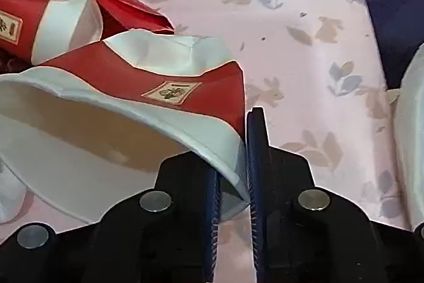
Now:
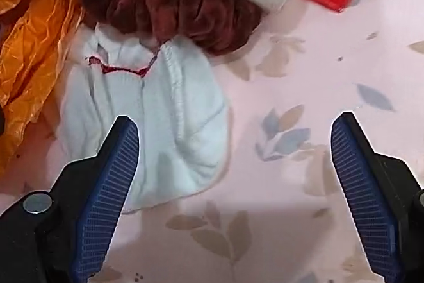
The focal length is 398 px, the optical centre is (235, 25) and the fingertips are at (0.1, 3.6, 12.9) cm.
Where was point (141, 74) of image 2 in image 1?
out of view
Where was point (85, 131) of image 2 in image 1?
out of view
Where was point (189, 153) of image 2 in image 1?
out of view
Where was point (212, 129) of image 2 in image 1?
[11, 172]
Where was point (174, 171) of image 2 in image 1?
out of view
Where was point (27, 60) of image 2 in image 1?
out of view
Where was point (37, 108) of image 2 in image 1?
out of view
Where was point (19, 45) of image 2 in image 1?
out of view
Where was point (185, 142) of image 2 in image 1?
out of view
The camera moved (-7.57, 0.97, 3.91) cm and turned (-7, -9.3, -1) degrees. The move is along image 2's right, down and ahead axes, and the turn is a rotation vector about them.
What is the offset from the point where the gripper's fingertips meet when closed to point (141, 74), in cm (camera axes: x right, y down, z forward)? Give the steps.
Match in image 1: out of view, so can't triangulate
Estimated depth ≈ 17.8 cm
Right of the camera = (x - centre x) * depth / focal length = (141 - 235) * 17.8 / 398 = -4.2 cm
Down from the camera = (y - centre y) * depth / focal length = (74 - 25) * 17.8 / 398 = 2.2 cm
Offset = (right, down, depth) - fingertips = (-4.2, 2.2, 17.8) - (0.1, 3.6, 12.9) = (-4.3, -1.4, 4.9) cm
Would the fingertips close on that exact spot? no
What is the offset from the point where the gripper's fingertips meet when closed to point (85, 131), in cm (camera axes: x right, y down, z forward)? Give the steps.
Match in image 1: out of view, so can't triangulate
Estimated depth ≈ 16.4 cm
Right of the camera ≈ -6.7 cm
Down from the camera ≈ 4.7 cm
Offset = (right, down, depth) - fingertips = (-6.7, 4.7, 16.4) - (0.1, 3.6, 12.9) = (-6.8, 1.1, 3.5) cm
Would the fingertips close on that exact spot? no
